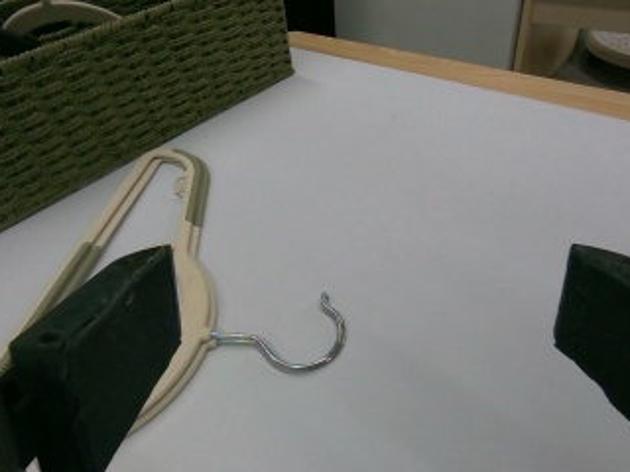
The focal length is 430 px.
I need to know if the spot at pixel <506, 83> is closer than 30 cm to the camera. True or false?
false
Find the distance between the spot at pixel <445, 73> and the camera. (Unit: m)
0.518 m
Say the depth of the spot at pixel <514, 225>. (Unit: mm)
295 mm
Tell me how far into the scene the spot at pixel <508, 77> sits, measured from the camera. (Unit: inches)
19.3 in
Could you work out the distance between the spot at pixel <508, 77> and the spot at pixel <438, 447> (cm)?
44.2 cm
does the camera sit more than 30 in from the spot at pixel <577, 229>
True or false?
false
